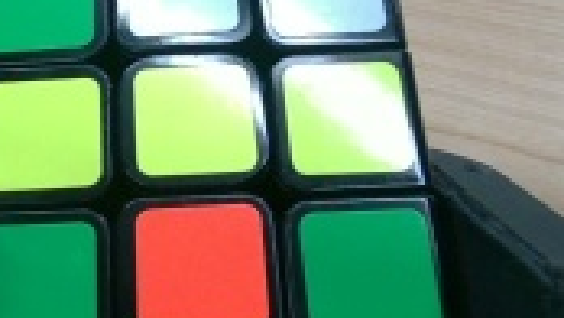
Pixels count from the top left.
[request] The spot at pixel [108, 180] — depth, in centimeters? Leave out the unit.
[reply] 8.1
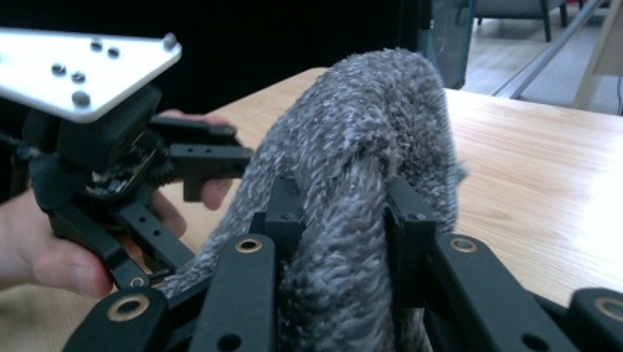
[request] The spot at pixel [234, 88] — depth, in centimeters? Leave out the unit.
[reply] 116.7
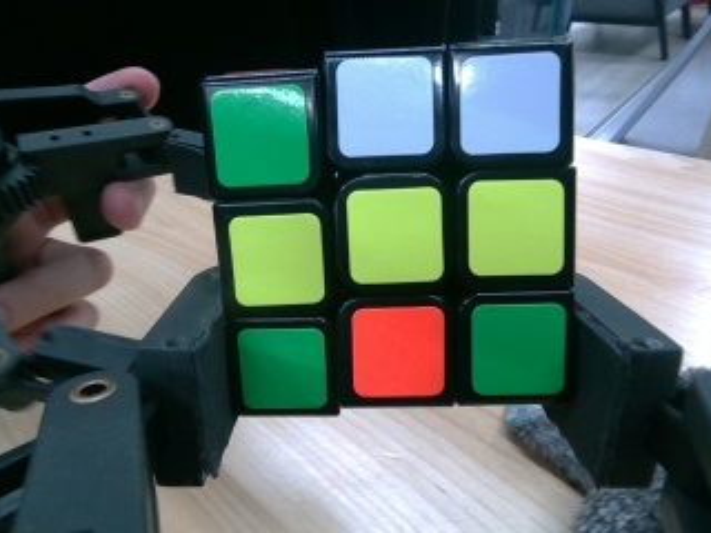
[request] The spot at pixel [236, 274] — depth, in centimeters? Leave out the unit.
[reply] 7.4
